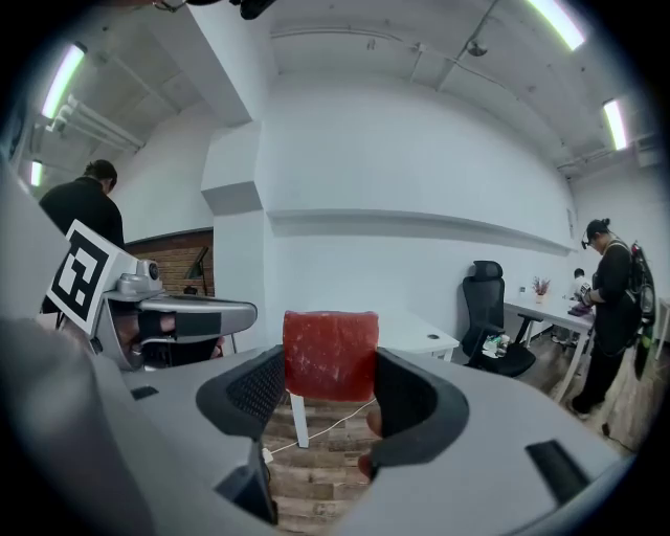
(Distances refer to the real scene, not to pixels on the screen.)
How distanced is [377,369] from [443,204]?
1307mm

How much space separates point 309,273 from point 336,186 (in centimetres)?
63.7

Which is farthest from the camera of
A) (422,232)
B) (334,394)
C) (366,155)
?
(422,232)

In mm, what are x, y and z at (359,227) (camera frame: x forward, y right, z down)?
(1142, 186, -304)

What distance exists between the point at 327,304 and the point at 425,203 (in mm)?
1025

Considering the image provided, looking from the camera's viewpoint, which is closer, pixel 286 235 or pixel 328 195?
pixel 328 195

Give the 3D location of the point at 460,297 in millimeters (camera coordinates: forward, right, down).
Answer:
(1169, 1107, 257)

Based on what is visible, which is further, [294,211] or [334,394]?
[294,211]

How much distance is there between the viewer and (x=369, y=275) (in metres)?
1.16

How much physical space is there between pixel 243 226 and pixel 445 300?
1655mm

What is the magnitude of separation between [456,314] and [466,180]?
115.5cm

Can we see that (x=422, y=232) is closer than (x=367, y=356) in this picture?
No

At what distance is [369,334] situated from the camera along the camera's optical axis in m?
0.09

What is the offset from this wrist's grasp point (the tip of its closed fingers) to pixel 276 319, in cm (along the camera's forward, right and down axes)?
(102.5, -43.0, 33.5)

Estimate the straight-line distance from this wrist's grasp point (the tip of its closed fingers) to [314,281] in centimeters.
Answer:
105.9

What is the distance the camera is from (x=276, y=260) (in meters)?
1.15

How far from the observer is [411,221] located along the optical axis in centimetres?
114.3

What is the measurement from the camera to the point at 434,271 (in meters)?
1.16

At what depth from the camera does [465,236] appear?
3.772ft

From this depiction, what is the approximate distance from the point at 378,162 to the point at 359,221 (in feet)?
1.46

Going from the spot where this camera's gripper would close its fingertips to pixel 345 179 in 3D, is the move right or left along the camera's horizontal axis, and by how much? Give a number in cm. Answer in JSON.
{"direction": "right", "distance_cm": 8.4}

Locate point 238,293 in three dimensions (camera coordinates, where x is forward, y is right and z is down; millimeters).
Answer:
(960, -645, 167)

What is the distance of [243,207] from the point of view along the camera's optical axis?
92.6cm

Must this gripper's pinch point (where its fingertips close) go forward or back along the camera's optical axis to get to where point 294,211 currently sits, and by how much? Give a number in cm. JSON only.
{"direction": "forward", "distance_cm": 91.7}

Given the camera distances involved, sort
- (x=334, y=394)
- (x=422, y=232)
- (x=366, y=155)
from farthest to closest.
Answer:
(x=422, y=232) > (x=366, y=155) > (x=334, y=394)

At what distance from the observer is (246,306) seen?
147 mm

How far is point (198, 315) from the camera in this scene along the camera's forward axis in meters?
0.10
